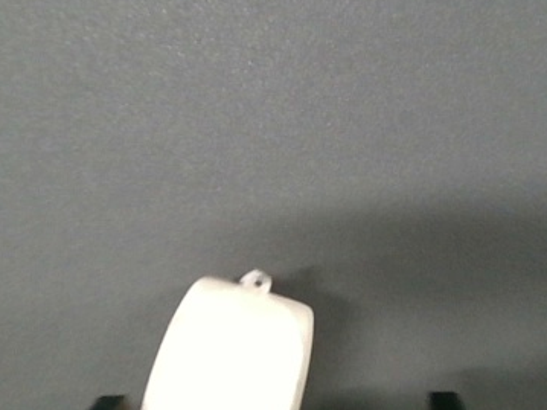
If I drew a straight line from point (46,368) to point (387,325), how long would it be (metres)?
~0.102 m

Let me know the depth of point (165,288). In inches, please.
~6.8 in

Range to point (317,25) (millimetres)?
~159 mm

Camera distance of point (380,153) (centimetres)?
~16.1 cm

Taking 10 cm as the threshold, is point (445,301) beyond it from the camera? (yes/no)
yes

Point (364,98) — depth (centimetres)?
~16.0 cm

